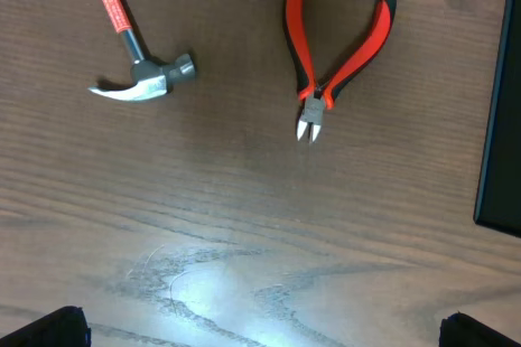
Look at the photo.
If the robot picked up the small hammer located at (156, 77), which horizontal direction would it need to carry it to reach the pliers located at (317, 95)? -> right
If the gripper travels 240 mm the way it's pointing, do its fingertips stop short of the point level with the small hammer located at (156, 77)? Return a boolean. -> false
